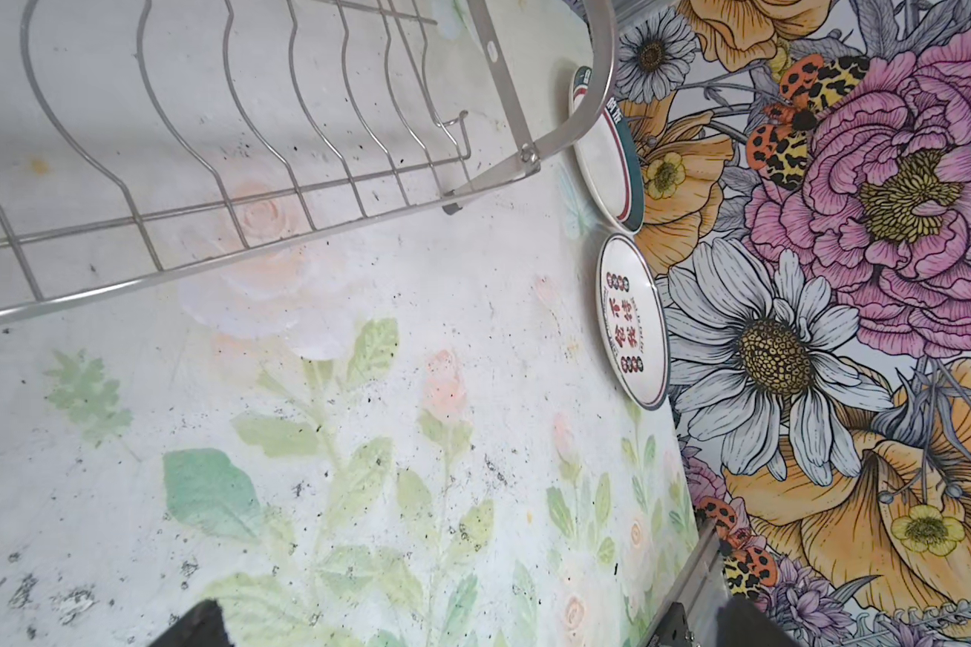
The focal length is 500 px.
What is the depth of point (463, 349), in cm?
36.9
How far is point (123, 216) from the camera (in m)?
0.209
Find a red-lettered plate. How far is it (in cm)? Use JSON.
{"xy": [633, 333], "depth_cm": 63.0}
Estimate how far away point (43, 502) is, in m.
0.173
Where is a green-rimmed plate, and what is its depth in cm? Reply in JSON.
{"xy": [609, 148], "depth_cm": 67.8}
